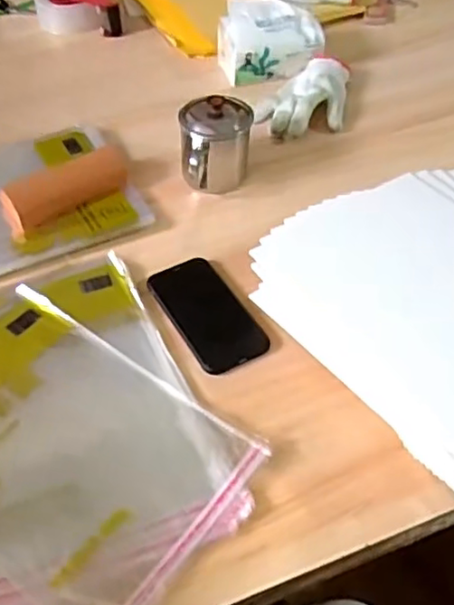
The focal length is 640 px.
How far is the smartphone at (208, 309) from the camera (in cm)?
69.9
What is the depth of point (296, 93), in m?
0.880
